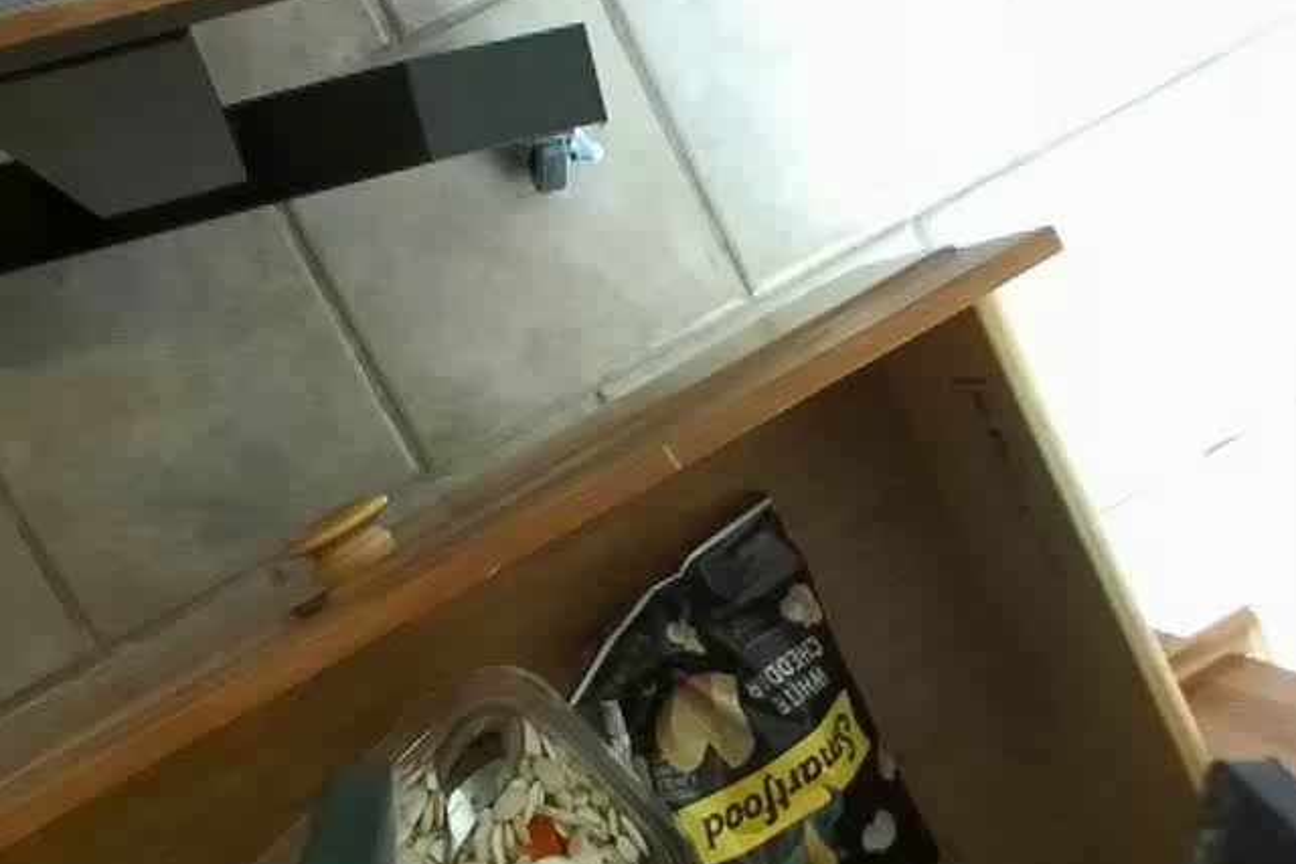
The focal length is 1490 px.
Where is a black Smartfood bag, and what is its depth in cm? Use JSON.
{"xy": [719, 697], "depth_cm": 60.7}
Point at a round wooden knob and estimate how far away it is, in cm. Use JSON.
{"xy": [349, 541], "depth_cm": 55.5}
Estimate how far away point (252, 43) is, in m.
1.14
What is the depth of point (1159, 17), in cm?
122.5
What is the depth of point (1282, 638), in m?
1.35
